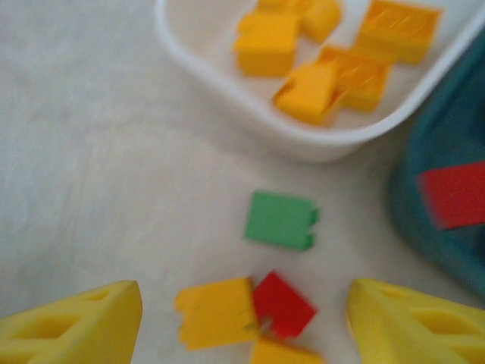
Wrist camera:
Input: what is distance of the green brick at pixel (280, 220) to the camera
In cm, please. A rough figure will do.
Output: 18 cm
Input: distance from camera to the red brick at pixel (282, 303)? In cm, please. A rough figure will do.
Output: 16 cm
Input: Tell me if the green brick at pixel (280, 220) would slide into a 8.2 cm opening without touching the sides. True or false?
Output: true
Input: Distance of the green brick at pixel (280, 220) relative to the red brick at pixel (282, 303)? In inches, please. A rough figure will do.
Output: 2 in
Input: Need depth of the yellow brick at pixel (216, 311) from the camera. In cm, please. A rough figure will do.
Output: 16 cm
